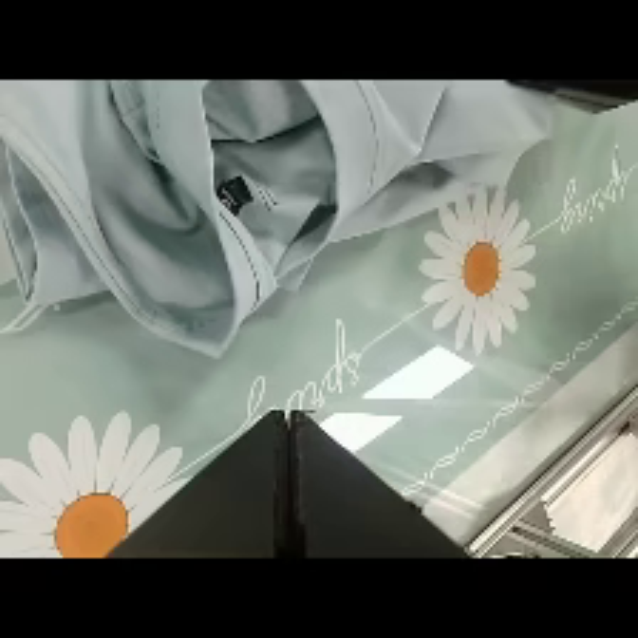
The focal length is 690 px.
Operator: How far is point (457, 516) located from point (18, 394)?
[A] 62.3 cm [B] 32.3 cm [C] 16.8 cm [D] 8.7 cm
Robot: B
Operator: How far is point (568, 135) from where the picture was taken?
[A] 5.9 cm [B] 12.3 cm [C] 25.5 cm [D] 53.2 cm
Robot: D
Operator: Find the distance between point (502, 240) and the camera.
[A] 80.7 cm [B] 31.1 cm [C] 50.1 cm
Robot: C
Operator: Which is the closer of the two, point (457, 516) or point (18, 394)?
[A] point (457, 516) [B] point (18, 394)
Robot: B
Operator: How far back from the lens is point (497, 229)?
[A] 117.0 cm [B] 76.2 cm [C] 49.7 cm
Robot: C
